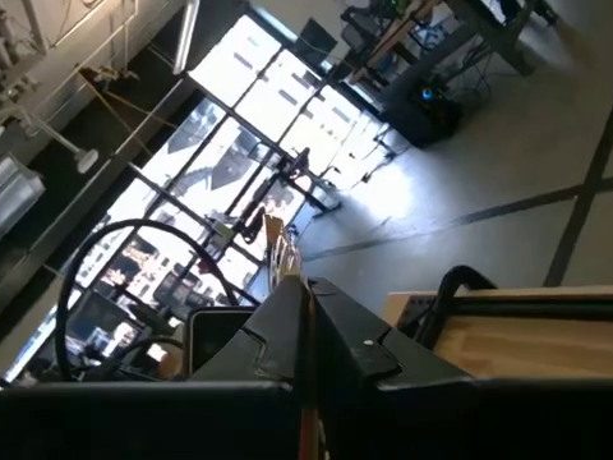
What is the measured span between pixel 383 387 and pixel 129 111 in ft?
14.750

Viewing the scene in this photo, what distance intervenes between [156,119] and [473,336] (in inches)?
162.12

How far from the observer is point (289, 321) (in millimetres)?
78

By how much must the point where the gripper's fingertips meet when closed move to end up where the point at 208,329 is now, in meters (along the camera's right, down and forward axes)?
(-0.060, 0.042, 0.135)

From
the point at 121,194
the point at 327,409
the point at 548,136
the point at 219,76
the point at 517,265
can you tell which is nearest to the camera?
the point at 327,409

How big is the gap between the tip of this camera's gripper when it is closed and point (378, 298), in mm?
2547

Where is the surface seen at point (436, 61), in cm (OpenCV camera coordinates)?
(93.1, -121.5, 306.2)

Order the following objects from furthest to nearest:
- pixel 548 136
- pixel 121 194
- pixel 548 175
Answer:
1. pixel 121 194
2. pixel 548 136
3. pixel 548 175

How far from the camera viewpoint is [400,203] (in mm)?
3261

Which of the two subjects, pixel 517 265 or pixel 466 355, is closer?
pixel 466 355

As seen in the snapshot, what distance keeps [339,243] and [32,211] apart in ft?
9.372

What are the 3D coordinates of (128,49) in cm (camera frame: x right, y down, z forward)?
(-175.6, -178.4, 392.5)

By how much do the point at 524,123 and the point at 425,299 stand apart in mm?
2310

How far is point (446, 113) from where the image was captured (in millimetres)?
3338

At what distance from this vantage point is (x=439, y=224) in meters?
2.591

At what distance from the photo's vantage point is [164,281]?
145.88 inches

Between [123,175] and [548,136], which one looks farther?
[123,175]

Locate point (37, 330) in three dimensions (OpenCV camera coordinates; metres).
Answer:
(-2.412, 0.902, 3.524)

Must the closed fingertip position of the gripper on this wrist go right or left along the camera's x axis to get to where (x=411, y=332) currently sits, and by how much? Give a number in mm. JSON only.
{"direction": "right", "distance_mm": 154}

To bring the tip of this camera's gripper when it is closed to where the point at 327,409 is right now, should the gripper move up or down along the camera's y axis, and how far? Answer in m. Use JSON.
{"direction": "down", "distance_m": 0.019}

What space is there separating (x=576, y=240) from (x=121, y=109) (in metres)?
3.902

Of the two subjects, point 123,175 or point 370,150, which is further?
point 370,150

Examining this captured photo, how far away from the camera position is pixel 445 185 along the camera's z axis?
9.421 ft

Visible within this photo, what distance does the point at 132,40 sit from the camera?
389.9cm

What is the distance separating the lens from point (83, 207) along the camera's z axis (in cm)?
377.8

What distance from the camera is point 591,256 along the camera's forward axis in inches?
61.90

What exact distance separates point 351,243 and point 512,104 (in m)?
1.533
